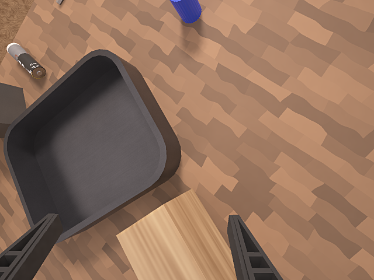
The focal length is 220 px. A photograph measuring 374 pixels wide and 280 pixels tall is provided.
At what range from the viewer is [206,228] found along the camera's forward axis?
0.499 feet

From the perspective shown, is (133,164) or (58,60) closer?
(133,164)

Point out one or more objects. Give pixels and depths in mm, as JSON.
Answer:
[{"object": "tray", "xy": [90, 144], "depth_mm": 209}, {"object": "block", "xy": [178, 244], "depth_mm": 120}, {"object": "cap", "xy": [188, 10], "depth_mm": 166}, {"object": "battery", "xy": [26, 61], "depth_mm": 227}]

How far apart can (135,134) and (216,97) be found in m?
0.077

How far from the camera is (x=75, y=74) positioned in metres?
0.188

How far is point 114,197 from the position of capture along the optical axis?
19.8 cm

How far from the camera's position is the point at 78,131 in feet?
0.702

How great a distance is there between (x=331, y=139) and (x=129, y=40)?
18.2 centimetres

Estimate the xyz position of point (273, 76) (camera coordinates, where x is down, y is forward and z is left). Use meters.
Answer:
(-0.046, 0.160, -0.063)

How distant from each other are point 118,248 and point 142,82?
0.149 m

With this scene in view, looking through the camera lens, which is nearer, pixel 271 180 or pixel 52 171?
pixel 271 180

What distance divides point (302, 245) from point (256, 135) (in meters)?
0.081

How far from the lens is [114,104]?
0.202 m

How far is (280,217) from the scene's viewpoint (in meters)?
0.155

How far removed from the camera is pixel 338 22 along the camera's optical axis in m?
0.148

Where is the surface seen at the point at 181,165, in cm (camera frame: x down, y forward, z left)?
(2.1, 18.1, 0.5)

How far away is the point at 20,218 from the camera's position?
241mm

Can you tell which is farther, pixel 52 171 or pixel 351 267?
pixel 52 171
